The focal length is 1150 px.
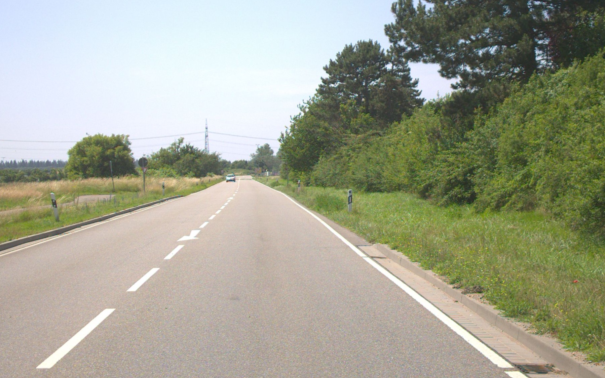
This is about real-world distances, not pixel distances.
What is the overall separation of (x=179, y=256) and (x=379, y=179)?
4456 centimetres

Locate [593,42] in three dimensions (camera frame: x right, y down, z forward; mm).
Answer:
(10533, -5282, 41674)

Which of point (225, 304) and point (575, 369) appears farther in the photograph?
point (225, 304)

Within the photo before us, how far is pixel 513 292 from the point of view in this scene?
12.5 meters

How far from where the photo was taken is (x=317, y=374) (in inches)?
349

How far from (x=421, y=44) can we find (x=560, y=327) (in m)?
33.4

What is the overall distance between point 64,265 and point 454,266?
25.4 feet

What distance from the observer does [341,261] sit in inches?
796

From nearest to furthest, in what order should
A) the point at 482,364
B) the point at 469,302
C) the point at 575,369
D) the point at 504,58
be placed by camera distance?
the point at 575,369 → the point at 482,364 → the point at 469,302 → the point at 504,58

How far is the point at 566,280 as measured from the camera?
15.1m

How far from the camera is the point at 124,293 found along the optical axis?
15039 mm

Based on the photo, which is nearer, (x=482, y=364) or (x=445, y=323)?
(x=482, y=364)

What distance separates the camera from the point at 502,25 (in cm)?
4117

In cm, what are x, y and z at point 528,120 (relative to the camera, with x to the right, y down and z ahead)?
(678, -204, 3461)

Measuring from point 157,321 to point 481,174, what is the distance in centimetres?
2791

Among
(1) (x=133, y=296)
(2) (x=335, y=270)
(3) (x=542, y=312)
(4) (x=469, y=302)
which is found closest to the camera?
(3) (x=542, y=312)

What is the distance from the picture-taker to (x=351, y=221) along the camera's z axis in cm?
3399

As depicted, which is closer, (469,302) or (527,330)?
(527,330)

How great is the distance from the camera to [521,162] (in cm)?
3349

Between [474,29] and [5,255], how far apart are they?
22.6 metres

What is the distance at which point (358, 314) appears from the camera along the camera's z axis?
12.6 meters

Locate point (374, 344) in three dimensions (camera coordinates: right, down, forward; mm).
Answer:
(648, 1396, 10417)

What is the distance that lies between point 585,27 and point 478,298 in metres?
31.9
